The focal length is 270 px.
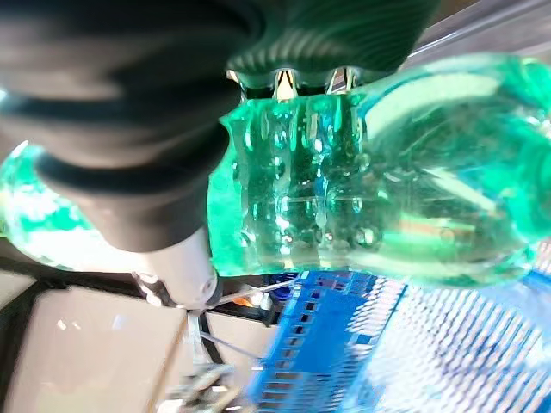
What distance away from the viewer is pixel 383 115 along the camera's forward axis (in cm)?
9.1

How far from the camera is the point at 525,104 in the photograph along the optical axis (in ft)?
0.263

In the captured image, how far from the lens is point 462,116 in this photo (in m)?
0.084

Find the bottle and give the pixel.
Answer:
(370, 197)

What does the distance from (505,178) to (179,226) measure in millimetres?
97

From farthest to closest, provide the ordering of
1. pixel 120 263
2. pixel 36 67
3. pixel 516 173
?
pixel 120 263, pixel 516 173, pixel 36 67

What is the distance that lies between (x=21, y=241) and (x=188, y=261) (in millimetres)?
87

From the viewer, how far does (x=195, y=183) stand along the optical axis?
0.062 meters

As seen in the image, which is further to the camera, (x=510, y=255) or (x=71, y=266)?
(x=71, y=266)

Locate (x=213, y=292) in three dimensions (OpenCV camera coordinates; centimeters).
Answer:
(-2.0, 3.0, 11.3)

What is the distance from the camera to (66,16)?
0.035 metres

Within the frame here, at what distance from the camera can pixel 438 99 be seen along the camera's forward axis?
86 mm

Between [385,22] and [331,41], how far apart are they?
1.2 cm

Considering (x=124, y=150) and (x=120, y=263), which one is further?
(x=120, y=263)

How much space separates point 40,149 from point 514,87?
0.126m

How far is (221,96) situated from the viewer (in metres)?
0.055

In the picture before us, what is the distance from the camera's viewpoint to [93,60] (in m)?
0.039

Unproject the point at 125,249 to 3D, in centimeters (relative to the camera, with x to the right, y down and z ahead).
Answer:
(-3.7, 0.8, 7.3)
